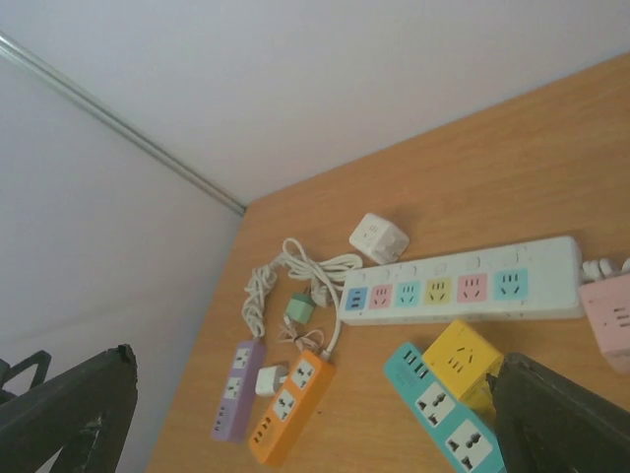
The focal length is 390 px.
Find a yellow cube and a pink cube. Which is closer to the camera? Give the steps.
Yellow cube: pixel (460, 357), depth ≈ 37.2 cm
Pink cube: pixel (604, 298), depth ≈ 31.3 cm
Compare the depths: 31.3 < 37.2
Answer: pink cube
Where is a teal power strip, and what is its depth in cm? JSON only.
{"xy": [467, 442], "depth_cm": 35.6}
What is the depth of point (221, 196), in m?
1.032
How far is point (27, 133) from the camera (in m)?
0.758
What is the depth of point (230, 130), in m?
0.816
